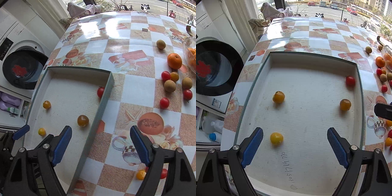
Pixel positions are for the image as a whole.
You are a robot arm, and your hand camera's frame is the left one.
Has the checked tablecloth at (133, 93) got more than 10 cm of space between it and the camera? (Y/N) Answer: Y
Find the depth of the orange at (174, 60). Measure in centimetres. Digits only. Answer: 13.4
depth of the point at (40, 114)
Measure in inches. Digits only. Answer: 9.5
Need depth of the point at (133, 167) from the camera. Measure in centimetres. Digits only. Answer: 12.7
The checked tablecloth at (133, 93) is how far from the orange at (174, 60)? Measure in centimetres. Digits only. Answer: 12.3
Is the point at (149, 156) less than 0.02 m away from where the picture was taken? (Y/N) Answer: N
